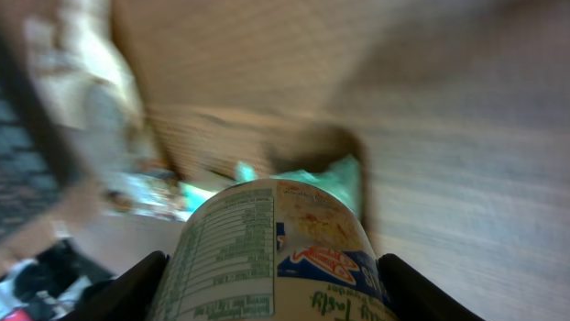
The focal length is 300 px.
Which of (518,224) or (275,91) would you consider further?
(275,91)

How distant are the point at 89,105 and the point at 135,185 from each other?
0.285 ft

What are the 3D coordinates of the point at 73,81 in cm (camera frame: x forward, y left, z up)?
(26.2, 19.0, 7.1)

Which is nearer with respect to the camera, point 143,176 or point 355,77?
point 355,77

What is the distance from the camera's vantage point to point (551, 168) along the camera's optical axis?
128 millimetres

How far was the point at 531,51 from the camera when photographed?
0.373 feet

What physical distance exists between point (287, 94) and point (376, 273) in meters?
0.130

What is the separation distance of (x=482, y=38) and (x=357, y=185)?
0.316 feet

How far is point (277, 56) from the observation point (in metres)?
0.175

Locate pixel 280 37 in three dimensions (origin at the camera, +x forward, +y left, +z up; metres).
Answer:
(0.168, 0.002, 0.070)

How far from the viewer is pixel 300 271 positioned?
6.9 centimetres

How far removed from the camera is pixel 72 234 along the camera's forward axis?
77.2 cm

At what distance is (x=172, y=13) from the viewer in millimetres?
203

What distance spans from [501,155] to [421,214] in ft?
0.180

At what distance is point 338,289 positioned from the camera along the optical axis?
67mm

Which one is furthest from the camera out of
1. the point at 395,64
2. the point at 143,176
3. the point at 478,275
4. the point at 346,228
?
the point at 143,176

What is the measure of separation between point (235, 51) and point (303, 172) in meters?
0.092

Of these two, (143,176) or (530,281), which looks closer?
(530,281)

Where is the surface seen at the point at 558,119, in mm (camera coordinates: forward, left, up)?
(119, -110, 16)

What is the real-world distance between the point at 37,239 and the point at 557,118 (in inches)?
41.22

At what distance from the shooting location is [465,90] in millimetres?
132

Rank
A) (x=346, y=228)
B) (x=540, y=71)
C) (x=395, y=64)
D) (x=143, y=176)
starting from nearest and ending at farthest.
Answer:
(x=346, y=228) < (x=540, y=71) < (x=395, y=64) < (x=143, y=176)

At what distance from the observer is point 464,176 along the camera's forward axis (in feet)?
0.492
